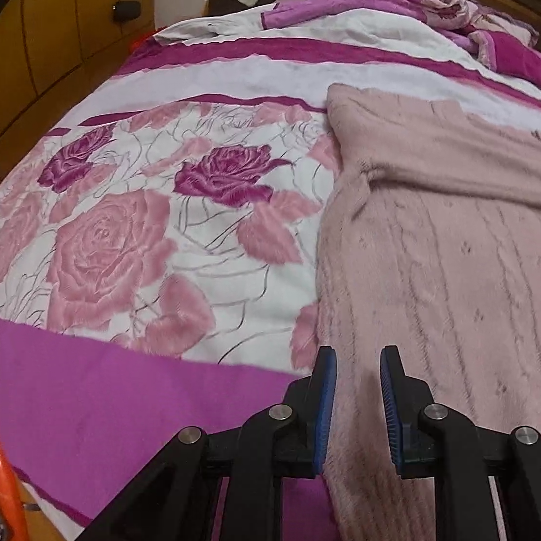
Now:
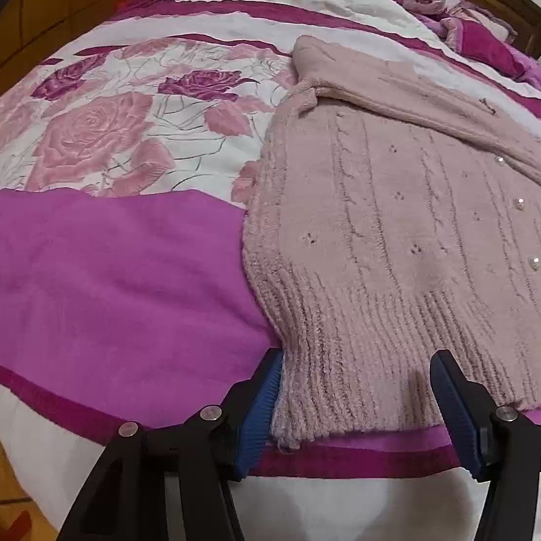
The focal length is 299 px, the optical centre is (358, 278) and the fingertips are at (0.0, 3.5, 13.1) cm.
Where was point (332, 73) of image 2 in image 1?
[382, 146]
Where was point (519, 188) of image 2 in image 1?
out of view
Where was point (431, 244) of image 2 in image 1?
[515, 374]
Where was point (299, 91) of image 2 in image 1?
[348, 183]
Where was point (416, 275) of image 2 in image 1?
[500, 421]
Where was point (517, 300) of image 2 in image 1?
out of view
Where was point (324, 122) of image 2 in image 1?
[383, 222]
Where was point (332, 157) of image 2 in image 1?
[400, 278]
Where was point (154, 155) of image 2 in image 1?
[187, 303]
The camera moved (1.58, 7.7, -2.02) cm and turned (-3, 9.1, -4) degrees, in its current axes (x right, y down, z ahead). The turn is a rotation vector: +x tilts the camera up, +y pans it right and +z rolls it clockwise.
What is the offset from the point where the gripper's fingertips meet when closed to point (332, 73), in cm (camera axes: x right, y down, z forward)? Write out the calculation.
In image 1: (382, 146)
Lens distortion: too large to triangulate
Estimated depth ~ 23.0 cm
Right of the camera ~ -2.4 cm
Down from the camera ~ -19.1 cm
From the fingertips = (right, down, depth) - fingertips = (-2.4, -19.1, 23.0) - (0.0, 3.5, 13.1) = (-2.4, -22.6, 9.9) cm
Between the fingers? no
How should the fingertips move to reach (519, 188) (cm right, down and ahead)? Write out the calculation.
In image 1: out of view, so can't triangulate
Estimated depth ~ 28.1 cm
Right of the camera ~ 17.6 cm
Down from the camera ~ -9.8 cm
From the fingertips = (right, down, depth) - fingertips = (17.6, -9.8, 28.1) - (0.0, 3.5, 13.1) = (17.6, -13.3, 15.0) cm
Between the fingers? no
